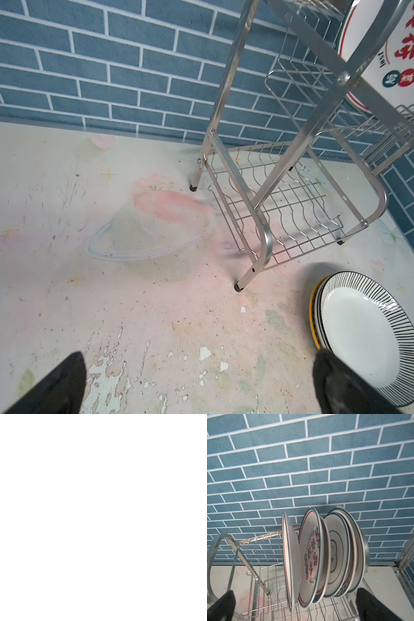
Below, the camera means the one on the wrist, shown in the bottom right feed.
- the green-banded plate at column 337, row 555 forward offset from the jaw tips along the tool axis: 15.2 centimetres
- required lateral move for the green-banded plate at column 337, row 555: Right
